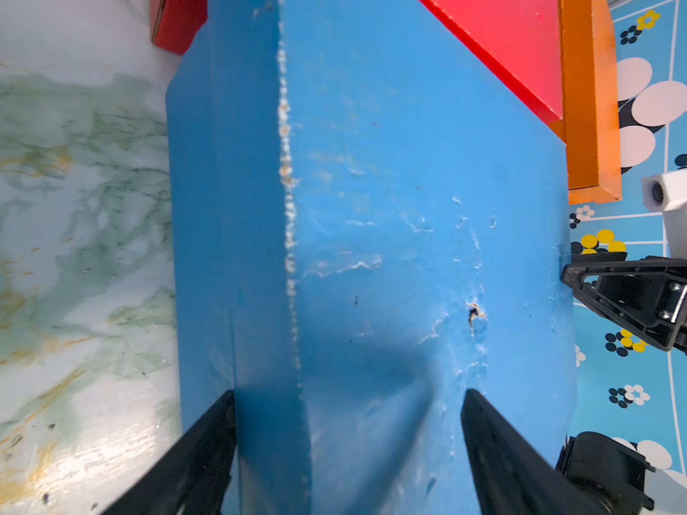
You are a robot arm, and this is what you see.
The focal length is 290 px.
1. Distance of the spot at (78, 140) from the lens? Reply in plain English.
The range from the camera to the spot at (78, 140) is 5.5 in.
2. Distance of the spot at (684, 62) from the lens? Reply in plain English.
The range from the camera to the spot at (684, 62) is 20.5 in.
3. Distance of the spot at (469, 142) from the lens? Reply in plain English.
The range from the camera to the spot at (469, 142) is 5.2 in.
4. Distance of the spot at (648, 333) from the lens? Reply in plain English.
The range from the camera to the spot at (648, 333) is 9.8 in.
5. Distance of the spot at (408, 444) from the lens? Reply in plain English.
The range from the camera to the spot at (408, 444) is 3.9 in.
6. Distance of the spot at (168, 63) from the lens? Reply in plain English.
The range from the camera to the spot at (168, 63) is 6.4 in.
